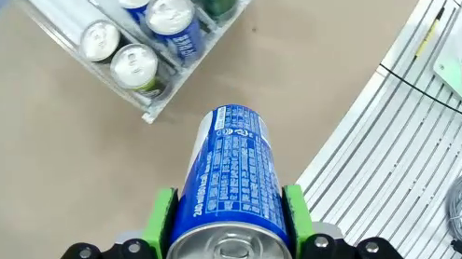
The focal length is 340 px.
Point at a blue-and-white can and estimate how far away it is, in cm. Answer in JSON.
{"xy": [172, 20], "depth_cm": 35.5}
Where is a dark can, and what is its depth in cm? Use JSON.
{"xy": [102, 40], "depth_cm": 37.0}
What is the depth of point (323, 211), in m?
0.594
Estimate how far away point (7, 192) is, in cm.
47.1
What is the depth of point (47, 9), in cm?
50.3
